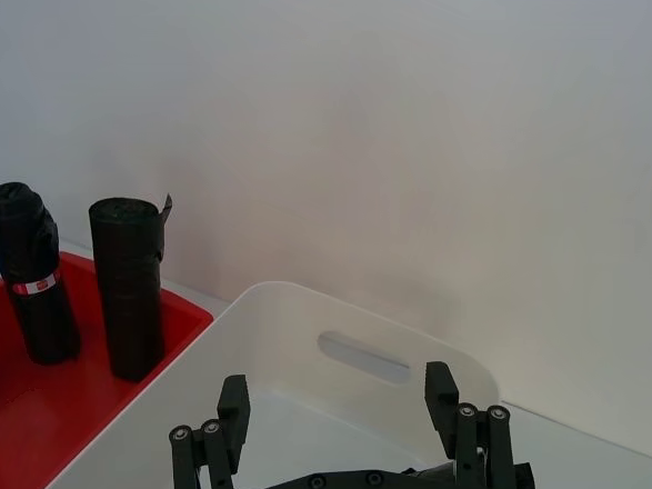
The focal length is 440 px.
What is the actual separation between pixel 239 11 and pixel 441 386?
1.015ft

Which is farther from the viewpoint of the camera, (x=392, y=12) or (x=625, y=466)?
(x=625, y=466)

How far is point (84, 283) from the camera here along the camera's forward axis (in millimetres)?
394

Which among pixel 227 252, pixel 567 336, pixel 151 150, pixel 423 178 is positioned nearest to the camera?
pixel 423 178

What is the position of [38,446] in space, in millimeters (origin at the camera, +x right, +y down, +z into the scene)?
(-212, 149, 320)

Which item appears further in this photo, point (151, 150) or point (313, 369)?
point (151, 150)

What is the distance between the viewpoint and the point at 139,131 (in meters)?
0.41

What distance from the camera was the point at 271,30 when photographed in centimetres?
33.0

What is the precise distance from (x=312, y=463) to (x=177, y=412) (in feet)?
0.40

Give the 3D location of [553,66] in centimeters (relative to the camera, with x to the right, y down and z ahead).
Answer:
(14.8, -11.6, 28.1)

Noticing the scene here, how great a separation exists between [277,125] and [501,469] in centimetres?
31.1

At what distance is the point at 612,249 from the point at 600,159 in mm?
73

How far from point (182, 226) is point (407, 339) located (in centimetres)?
26.2

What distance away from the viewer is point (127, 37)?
14.62 inches

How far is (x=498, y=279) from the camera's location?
367 millimetres

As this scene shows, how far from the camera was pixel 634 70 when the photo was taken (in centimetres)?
26.9

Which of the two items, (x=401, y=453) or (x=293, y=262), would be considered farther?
(x=293, y=262)

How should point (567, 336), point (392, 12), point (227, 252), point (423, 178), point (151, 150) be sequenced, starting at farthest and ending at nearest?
point (227, 252), point (151, 150), point (567, 336), point (423, 178), point (392, 12)

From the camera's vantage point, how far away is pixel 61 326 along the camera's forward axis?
36.1 cm

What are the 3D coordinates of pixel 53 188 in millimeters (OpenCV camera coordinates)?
(-304, -63, 486)

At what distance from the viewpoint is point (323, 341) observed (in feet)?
1.16

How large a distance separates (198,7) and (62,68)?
0.16 metres

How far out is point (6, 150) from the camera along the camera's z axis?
18.95 inches
